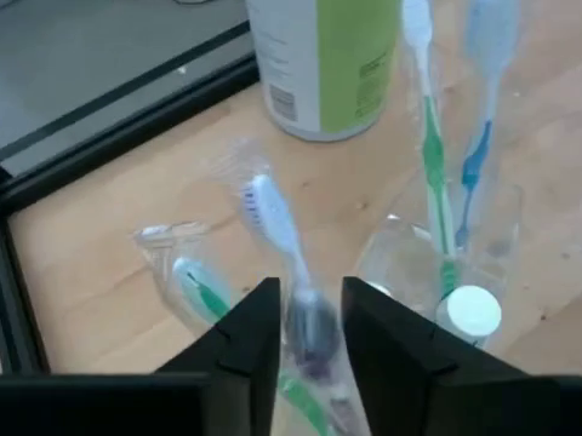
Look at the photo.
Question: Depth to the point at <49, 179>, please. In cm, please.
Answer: Close to 32.9 centimetres.

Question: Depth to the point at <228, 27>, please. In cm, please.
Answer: Close to 175.5 centimetres.

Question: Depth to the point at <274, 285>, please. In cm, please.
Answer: Close to 10.0 centimetres.

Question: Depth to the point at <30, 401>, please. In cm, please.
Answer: Close to 3.5 centimetres.

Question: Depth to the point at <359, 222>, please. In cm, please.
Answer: Close to 30.2 centimetres.

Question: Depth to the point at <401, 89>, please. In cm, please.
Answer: Close to 35.8 centimetres.

